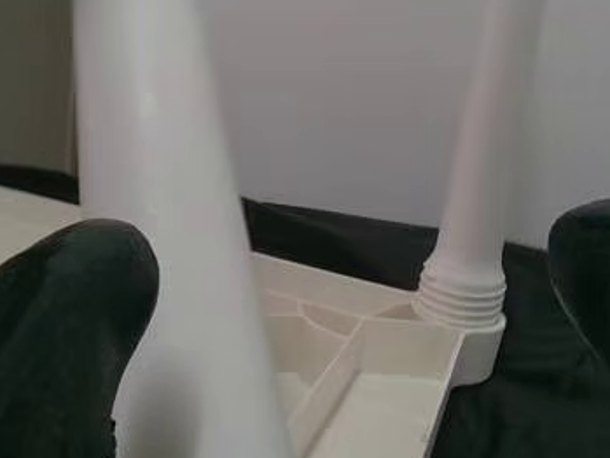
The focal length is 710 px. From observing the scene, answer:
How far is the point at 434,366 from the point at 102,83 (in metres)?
0.281

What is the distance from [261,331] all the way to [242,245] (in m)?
0.023

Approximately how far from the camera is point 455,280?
39.9cm

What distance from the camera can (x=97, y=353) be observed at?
7.7 centimetres

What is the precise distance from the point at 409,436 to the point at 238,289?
237 millimetres

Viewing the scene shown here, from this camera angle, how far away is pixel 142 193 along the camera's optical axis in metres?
0.159

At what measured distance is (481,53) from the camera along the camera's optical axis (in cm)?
38.9

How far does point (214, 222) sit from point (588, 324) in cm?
9.2

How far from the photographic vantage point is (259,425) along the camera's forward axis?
13.7cm

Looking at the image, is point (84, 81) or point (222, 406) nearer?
point (222, 406)

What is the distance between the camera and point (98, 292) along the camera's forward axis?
3.15 inches

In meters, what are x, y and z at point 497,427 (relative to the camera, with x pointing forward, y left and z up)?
(0.406, -0.107, -0.110)

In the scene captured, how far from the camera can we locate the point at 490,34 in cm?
38.3

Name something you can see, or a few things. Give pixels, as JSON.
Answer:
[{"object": "leg", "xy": [166, 284]}]

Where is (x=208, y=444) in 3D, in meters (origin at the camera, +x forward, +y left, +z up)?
(0.127, 0.017, -0.038)

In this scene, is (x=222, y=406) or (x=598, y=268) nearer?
(x=598, y=268)

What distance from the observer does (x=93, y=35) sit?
0.182 m
